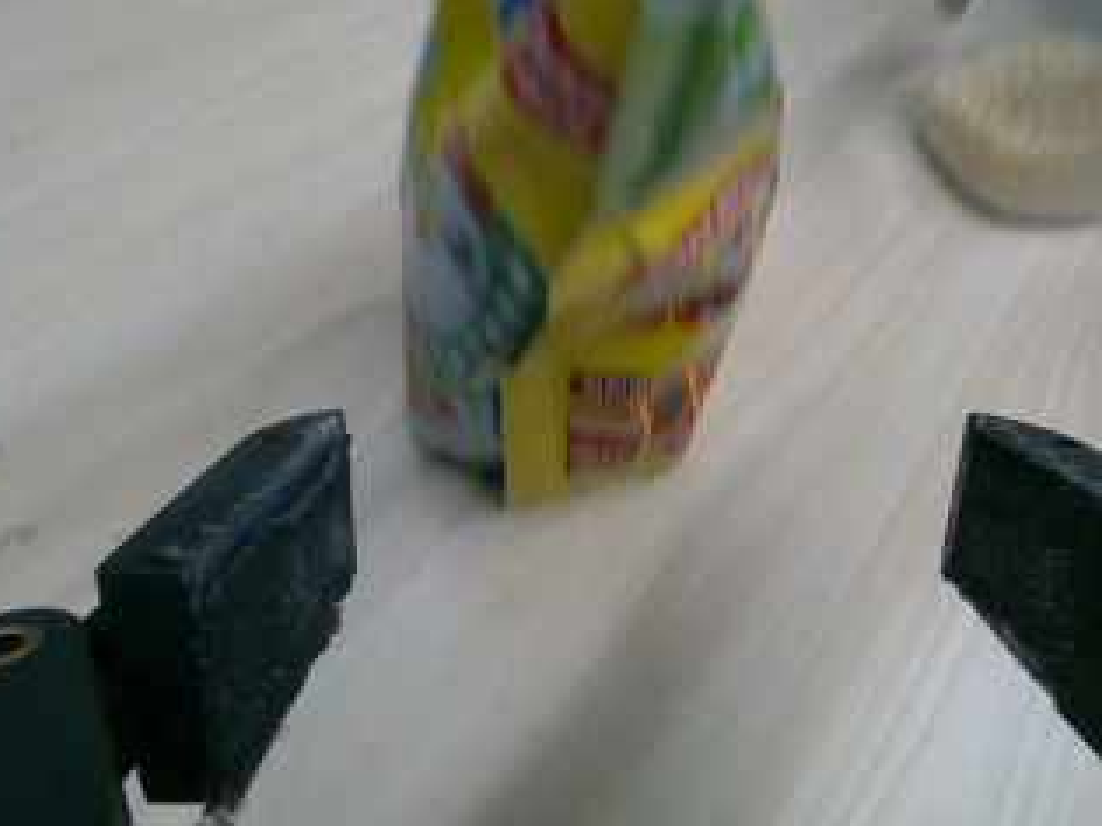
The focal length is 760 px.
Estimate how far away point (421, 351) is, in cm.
15.2
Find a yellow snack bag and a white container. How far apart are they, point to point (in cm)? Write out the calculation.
Yellow snack bag: at (592, 152), depth ≈ 10.7 cm
White container: at (1086, 68), depth ≈ 22.8 cm
Offset in the image plane ≈ 16.6 cm
Depth offset = 22.8 - 10.7 = 12.1 cm
Total distance = √(offset in the image plane² + depth offset²) = √(16.6² + 12.1²) = 20.5 cm
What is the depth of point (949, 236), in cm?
26.1
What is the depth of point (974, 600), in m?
0.09
